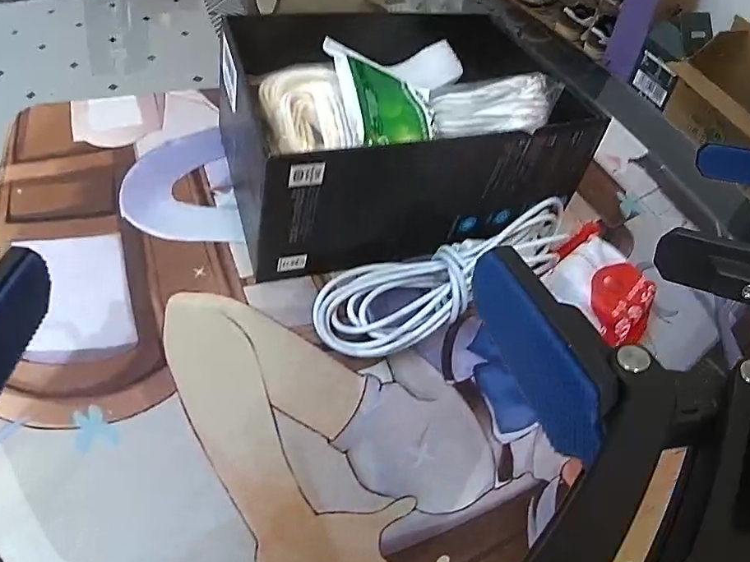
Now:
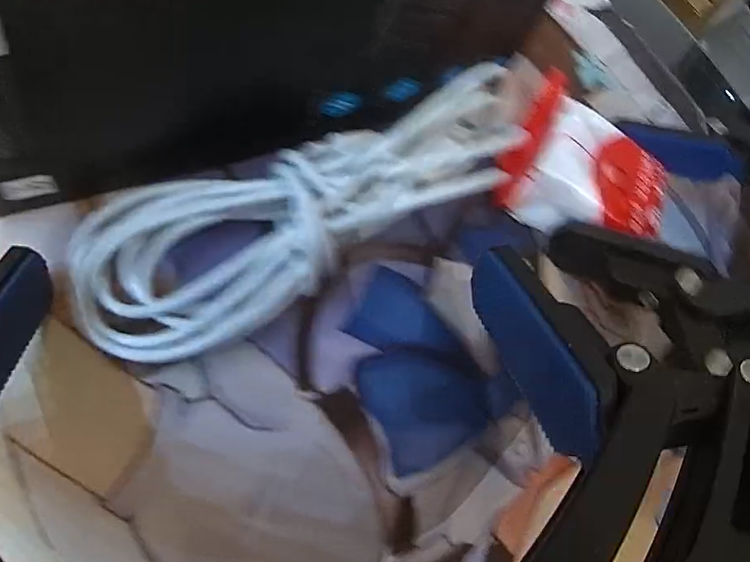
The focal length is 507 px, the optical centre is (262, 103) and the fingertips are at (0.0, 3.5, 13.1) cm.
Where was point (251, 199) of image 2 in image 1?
[422, 271]
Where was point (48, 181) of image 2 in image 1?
[304, 259]
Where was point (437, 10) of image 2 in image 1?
[521, 170]
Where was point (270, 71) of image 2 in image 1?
[435, 202]
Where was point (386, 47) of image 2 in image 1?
[494, 191]
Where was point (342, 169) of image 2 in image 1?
[472, 255]
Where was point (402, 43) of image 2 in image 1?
[503, 188]
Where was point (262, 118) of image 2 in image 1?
[425, 231]
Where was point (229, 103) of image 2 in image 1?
[411, 219]
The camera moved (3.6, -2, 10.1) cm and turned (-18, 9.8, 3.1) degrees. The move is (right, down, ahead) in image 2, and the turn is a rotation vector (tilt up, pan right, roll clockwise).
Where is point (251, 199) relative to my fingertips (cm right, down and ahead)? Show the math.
Same point in image 1: (422, 271)
Lens distortion: too large to triangulate
Estimated depth ≈ 12.0 cm
Right of the camera = (x - centre x) * depth / focal length = (251 - 262) * 12.0 / 507 = -0.3 cm
Down from the camera = (y - centre y) * depth / focal length = (199 - 103) * 12.0 / 507 = 2.3 cm
From the fingertips = (right, down, depth) - fingertips = (-0.3, 2.3, 12.0) - (0.0, 3.5, 13.1) = (-0.3, -1.2, -1.1) cm
If I closed now, would that point be between the fingertips? maybe
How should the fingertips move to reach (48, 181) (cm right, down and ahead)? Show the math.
Same point in image 1: (304, 259)
Lens distortion: too large to triangulate
Estimated depth ≈ 11.6 cm
Right of the camera ≈ -5.3 cm
Down from the camera ≈ 1.9 cm
From the fingertips = (right, down, depth) - fingertips = (-5.3, 1.9, 11.6) - (0.0, 3.5, 13.1) = (-5.3, -1.6, -1.5) cm
If I closed now, would that point be between the fingertips? no
